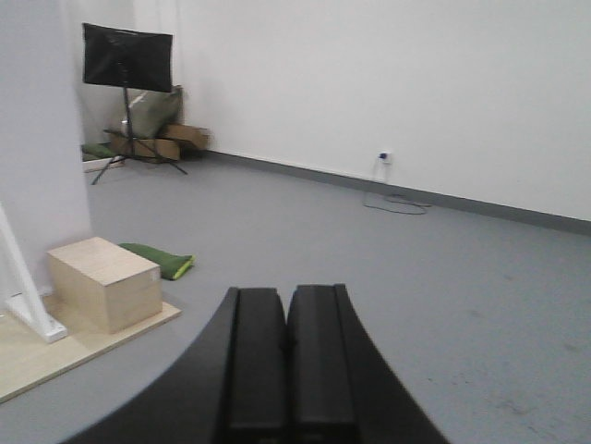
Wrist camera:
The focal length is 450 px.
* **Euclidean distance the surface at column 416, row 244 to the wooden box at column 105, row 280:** 71.2 in
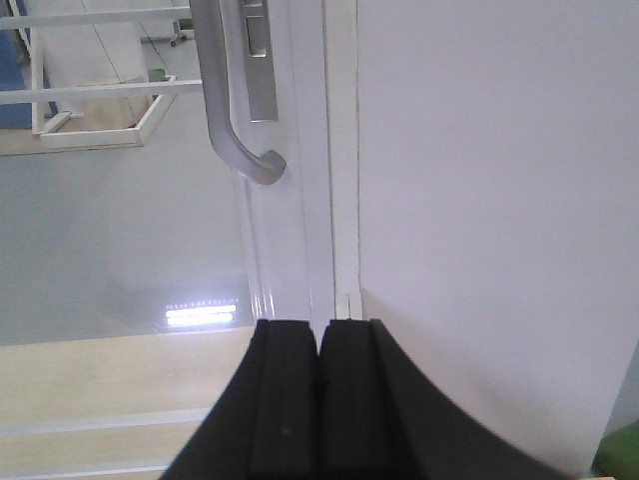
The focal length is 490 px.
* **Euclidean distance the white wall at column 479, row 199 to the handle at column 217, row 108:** 12.3 in
